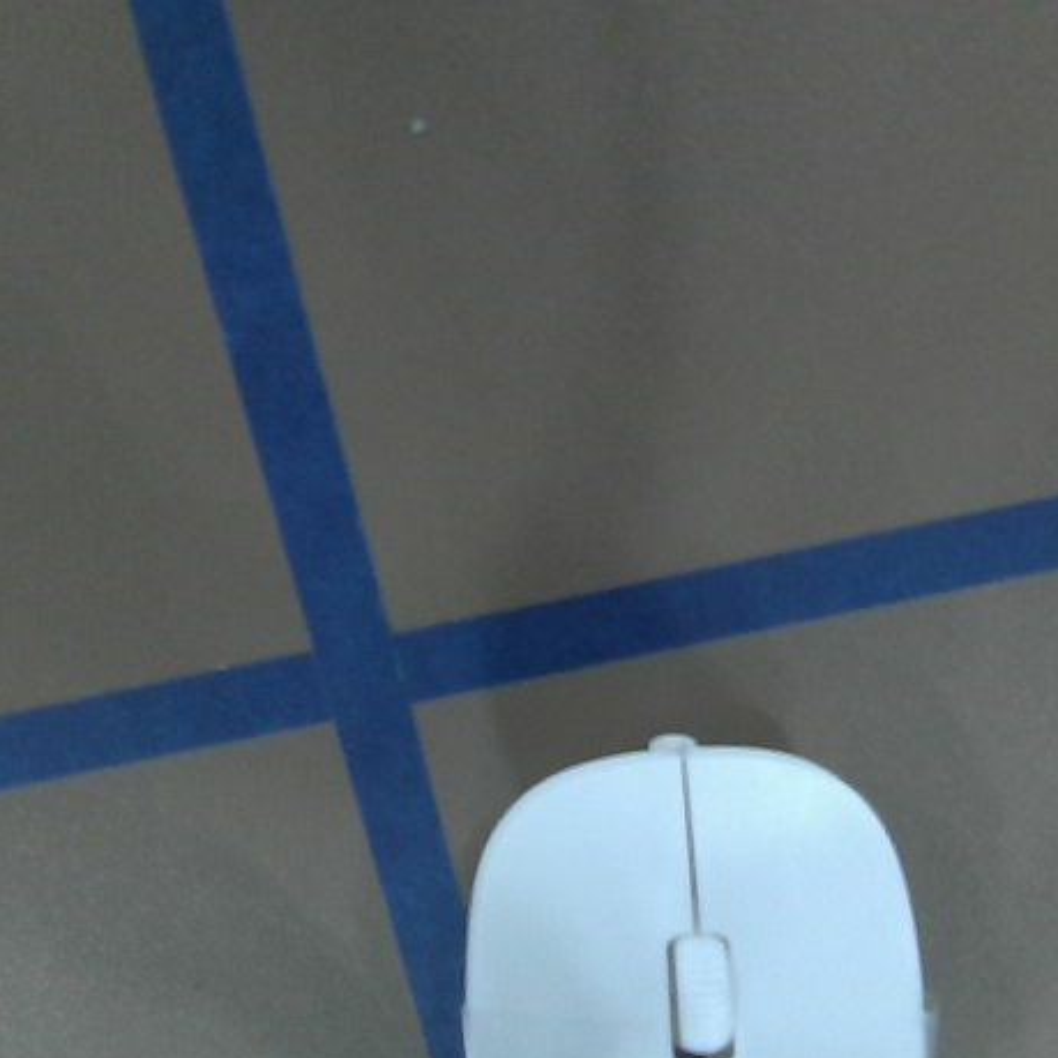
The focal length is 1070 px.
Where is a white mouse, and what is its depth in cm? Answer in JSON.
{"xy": [683, 920], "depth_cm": 12.0}
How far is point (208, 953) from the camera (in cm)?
14.7
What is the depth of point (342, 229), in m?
0.13
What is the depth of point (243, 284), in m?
0.13
